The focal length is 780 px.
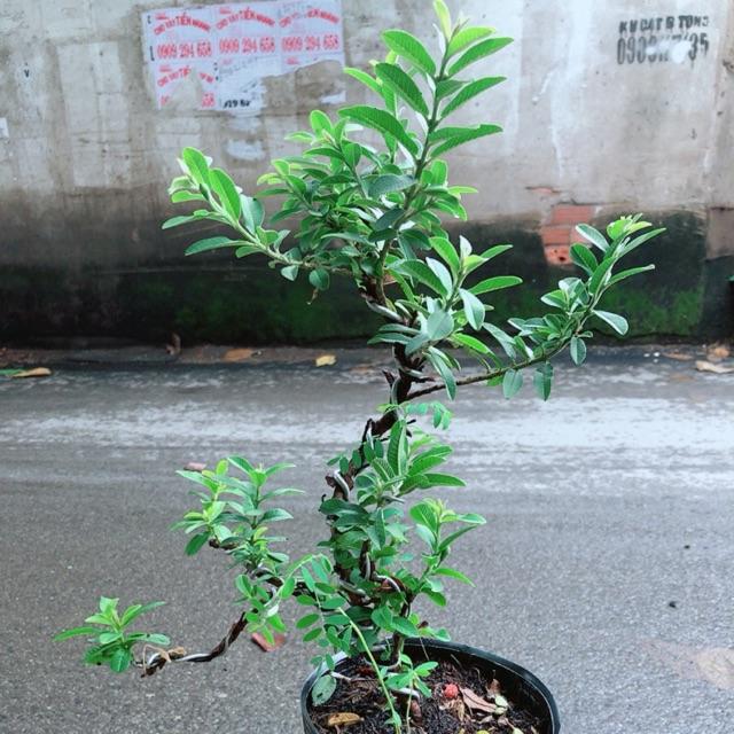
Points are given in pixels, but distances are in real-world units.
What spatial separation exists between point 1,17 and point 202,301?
2.05 m

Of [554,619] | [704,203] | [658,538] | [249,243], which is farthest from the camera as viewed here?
[704,203]

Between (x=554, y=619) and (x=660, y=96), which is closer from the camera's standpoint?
(x=554, y=619)

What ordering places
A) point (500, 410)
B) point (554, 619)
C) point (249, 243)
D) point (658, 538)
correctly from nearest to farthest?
1. point (249, 243)
2. point (554, 619)
3. point (658, 538)
4. point (500, 410)

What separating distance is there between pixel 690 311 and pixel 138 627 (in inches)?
143

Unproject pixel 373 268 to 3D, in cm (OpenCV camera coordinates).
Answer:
(1, -14, 110)

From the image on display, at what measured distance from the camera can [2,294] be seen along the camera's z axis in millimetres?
5078

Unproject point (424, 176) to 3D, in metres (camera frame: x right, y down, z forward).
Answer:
(0.07, -0.23, 0.96)

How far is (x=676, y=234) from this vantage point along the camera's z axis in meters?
4.51

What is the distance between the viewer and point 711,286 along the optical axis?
15.0 ft

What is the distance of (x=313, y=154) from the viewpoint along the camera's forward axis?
107cm

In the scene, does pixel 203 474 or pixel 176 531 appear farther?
pixel 176 531

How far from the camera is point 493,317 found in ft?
15.4

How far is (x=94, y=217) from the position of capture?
484 cm

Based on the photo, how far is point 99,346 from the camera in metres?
5.07

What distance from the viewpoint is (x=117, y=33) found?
455cm

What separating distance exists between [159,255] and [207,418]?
1.46 metres

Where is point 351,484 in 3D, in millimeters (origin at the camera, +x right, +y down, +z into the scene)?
(-24, 181, 1201)

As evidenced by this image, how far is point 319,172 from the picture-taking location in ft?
3.70

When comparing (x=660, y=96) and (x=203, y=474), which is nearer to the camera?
(x=203, y=474)

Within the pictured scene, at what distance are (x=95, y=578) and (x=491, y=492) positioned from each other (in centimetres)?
142

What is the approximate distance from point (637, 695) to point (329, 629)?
1150 millimetres

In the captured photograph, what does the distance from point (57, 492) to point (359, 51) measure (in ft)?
9.44
